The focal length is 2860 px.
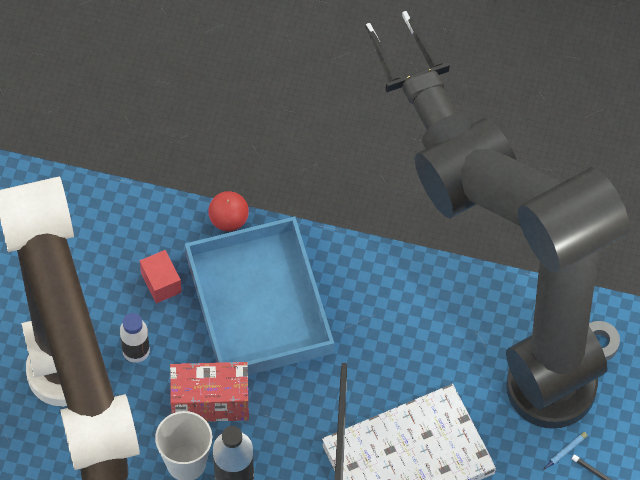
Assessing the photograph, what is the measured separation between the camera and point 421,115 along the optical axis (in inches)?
165.58

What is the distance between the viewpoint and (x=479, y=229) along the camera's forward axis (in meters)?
5.462

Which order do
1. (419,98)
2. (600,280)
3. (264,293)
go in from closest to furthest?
1. (419,98)
2. (264,293)
3. (600,280)

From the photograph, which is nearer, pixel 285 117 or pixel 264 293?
pixel 264 293

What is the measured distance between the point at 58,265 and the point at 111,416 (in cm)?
21.8

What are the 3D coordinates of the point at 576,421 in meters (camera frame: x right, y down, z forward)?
(0.396, 0.280, 4.408)

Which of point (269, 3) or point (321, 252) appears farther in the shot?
point (269, 3)

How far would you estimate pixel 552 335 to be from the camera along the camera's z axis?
13.745 ft

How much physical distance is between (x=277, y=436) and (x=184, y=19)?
1.475m

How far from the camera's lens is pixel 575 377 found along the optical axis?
4309 millimetres

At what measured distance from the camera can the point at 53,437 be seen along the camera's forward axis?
14.438 feet

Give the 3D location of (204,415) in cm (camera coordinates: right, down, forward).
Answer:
(-17.8, 27.0, 439.1)

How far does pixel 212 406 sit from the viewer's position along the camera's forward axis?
4360mm

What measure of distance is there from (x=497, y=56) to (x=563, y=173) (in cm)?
28.6

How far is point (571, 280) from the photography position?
4.030 m

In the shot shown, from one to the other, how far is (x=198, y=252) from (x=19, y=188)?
27.71 inches

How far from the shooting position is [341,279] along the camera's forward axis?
14.836 ft
